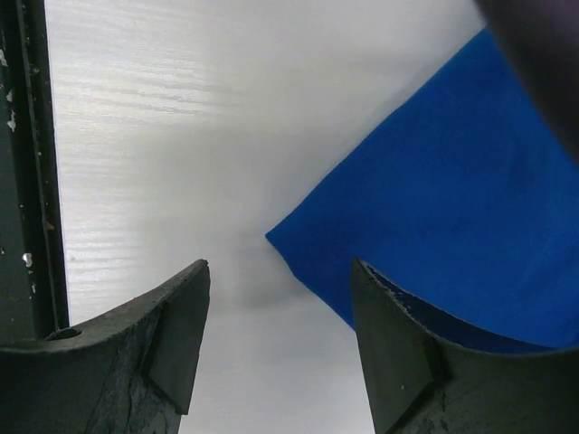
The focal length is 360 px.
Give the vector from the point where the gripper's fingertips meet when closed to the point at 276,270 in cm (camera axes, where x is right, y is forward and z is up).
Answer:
(-0.3, 2.9, -0.6)

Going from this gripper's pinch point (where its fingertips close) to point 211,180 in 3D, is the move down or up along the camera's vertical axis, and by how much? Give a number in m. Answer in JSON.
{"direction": "up", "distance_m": 0.038}

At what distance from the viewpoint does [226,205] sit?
16.4cm

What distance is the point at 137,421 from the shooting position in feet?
0.243

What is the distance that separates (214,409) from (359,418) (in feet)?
0.294

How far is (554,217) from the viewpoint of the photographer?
21.0 centimetres

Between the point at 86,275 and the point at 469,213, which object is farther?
the point at 469,213

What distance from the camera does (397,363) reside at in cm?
8.8

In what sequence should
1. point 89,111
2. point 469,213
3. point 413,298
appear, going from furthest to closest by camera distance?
1. point 469,213
2. point 89,111
3. point 413,298

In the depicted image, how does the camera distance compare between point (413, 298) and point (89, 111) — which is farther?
point (89, 111)

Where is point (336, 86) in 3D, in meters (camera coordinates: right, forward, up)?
(0.022, 0.165, 0.063)

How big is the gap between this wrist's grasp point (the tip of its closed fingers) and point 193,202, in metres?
0.050

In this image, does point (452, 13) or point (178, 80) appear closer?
point (178, 80)

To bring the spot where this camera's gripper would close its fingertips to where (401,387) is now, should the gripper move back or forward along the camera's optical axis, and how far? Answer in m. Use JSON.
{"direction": "back", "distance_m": 0.064}

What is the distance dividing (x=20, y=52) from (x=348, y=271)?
0.559 feet

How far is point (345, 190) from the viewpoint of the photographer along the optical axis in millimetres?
177

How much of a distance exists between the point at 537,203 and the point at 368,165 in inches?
4.43

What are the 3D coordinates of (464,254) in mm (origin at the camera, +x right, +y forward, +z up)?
(102, 206, -21)

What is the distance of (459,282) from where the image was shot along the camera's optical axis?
0.688 feet

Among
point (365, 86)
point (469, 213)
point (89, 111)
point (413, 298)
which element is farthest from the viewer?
point (469, 213)

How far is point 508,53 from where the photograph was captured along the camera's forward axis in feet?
0.587

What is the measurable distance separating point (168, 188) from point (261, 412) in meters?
0.134

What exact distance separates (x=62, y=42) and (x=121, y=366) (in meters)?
0.129

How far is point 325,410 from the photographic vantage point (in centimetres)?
20.6

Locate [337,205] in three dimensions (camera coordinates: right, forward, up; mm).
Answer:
(24, 178, 7)

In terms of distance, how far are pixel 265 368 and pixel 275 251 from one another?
0.216ft

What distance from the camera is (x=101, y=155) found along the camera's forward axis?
0.145 m
